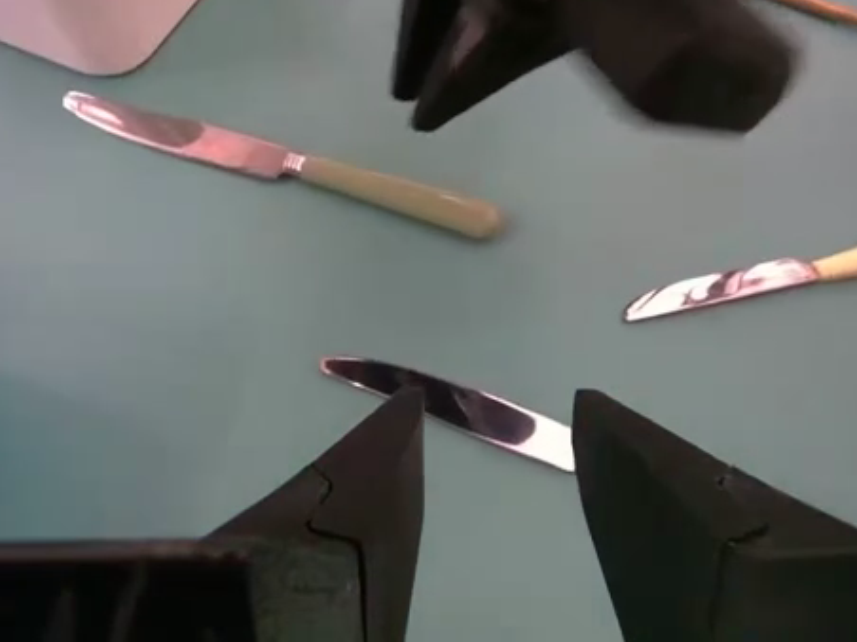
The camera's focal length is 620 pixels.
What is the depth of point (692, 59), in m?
0.126
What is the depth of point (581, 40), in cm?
14.0
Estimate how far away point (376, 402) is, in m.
0.250
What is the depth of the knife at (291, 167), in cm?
29.6
